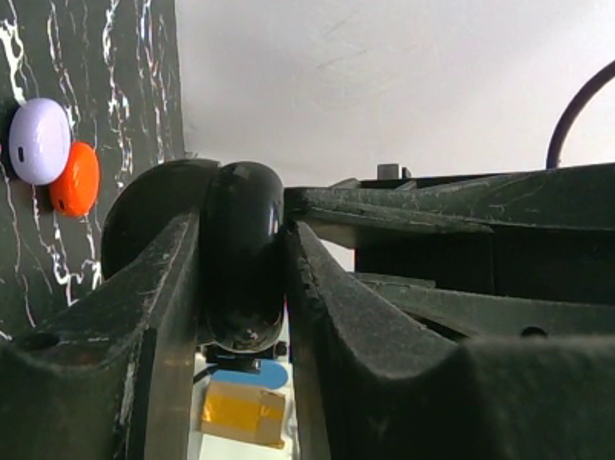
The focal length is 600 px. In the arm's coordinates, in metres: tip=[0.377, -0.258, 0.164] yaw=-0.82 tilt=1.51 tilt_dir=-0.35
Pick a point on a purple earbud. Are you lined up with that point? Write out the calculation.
Purple earbud: at (40, 124)
Spot straight below the gripper: left of the picture
Offset right in the picture ≈ 0.170 m
Offset up in the picture ≈ -0.038 m
Picture right, in the arm's axes = (cos(yaw), sin(yaw)) = (cos(-0.82), sin(-0.82)) = (0.682, -0.731)
Picture up, in the arm's axes = (-sin(yaw), cos(yaw)) = (0.731, 0.682)
Move = offset right × picture right + offset up × picture up = 0.170 × (0.682, -0.731) + (-0.038) × (0.731, 0.682) = (0.088, -0.150) m
Target = tip + move = (0.377, -0.258) + (0.088, -0.150) = (0.465, -0.408) m
Distance to move = √(0.088² + (-0.150)²) = 0.174 m
Lined up (within 0.02 m)? 0.174 ≥ 0.02, so no
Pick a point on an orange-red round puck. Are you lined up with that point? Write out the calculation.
Orange-red round puck: at (74, 187)
Spot straight below the gripper: left of the picture
Offset right in the picture ≈ 0.206 m
Offset up in the picture ≈ -0.093 m
Picture right, in the arm's axes = (cos(yaw), sin(yaw)) = (cos(-0.82), sin(-0.82)) = (0.682, -0.731)
Picture up, in the arm's axes = (-sin(yaw), cos(yaw)) = (0.731, 0.682)
Move = offset right × picture right + offset up × picture up = 0.206 × (0.682, -0.731) + (-0.093) × (0.731, 0.682) = (0.073, -0.214) m
Target = tip + move = (0.377, -0.258) + (0.073, -0.214) = (0.450, -0.472) m
Distance to move = √(0.073² + (-0.214)²) = 0.226 m
Lined up (within 0.02 m)? 0.226 ≥ 0.02, so no
